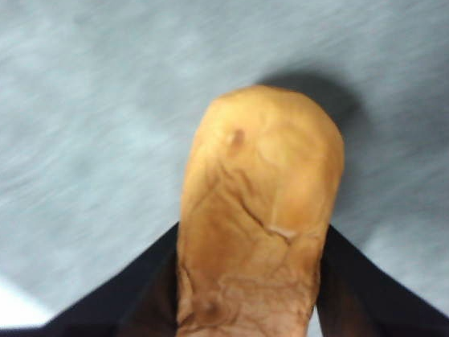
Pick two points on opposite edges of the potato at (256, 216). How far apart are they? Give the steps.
Physical span ≈ 3.9 cm
Opposite edges: (180, 205), (327, 227)
Apparent span = √((327 − 180)² + (227 − 205)²) = 149 px
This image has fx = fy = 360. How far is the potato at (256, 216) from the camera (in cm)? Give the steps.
Depth = focal length × physical span ÷ apparent span = 360 × 3.9 ÷ 149 = 9.4 cm
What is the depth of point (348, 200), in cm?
13.3
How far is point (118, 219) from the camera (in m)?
0.161
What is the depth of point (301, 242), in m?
0.091
